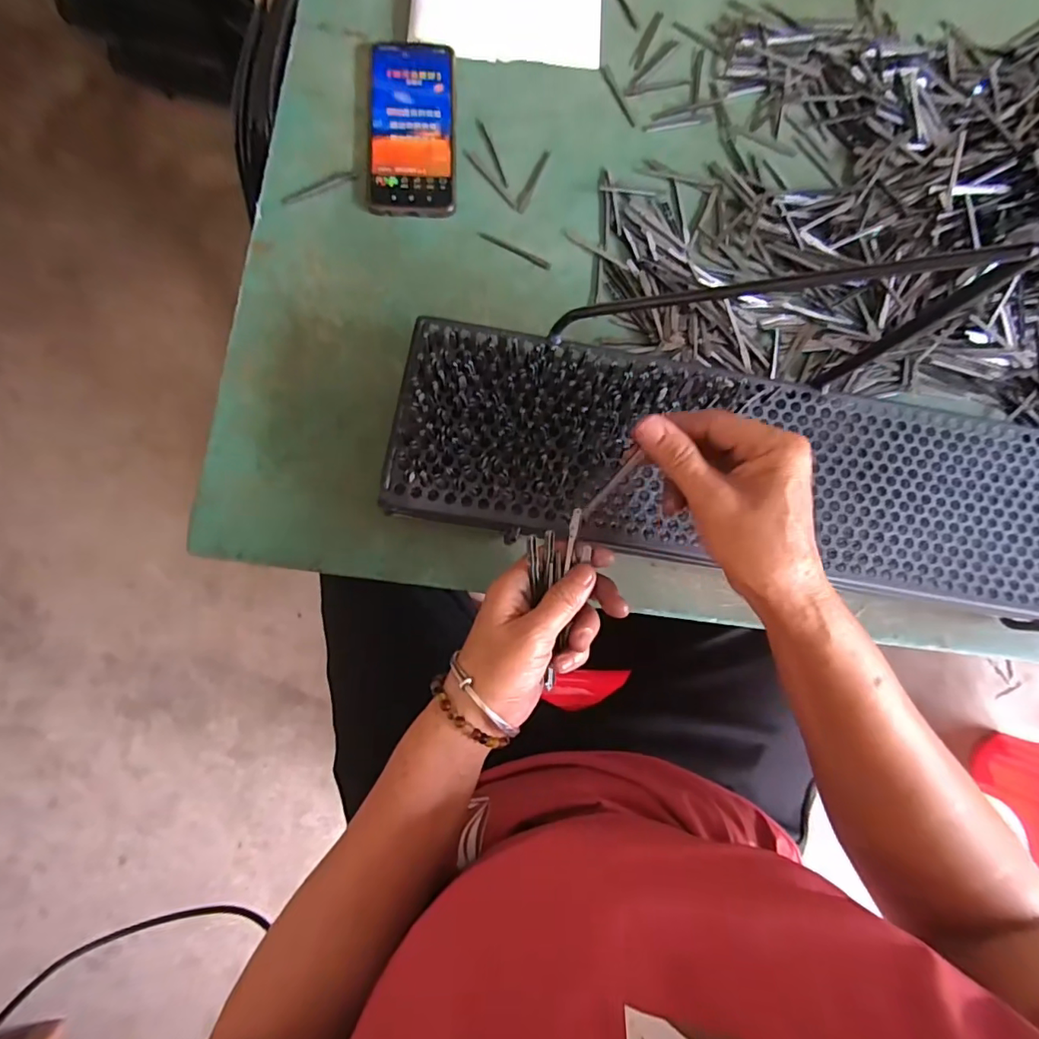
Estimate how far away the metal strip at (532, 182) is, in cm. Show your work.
Edges: (545, 150), (518, 212)
Physical size parallel to the image plane: about 6.2 cm
Size in pixels = sqrt((545 - 518)^2 + (212 - 150)^2) = 68 px
Focal length: about 520 px
Depth = focal length * physical size / size in pixels = 520 * 6.2 / 68 = 47.4 cm
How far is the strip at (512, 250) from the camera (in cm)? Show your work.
Edges: (478, 232), (550, 268)
Physical size parallel to the image plane: about 7.2 cm
Size in pixels = sqrt((550 - 478)^2 + (268 - 232)^2) = 80 px
Depth = focal length * physical size / size in pixels = 520 * 7.2 / 80 = 46.8 cm
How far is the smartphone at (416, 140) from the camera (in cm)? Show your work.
Edges: (411, 42), (411, 214)
Physical size parallel to the image plane: about 15.2 cm
Size in pixels = 214 - 42 = 172 px
Depth = focal length * physical size / size in pixels = 520 * 15.2 / 172 = 46.0 cm
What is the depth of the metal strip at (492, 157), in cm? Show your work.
Edges: (477, 118), (507, 187)
Physical size parallel to the image plane: about 6.7 cm
Size in pixels = sqrt((507 - 477)^2 + (187 - 118)^2) = 75 px
Depth = focal length * physical size / size in pixels = 520 * 6.7 / 75 = 46.5 cm
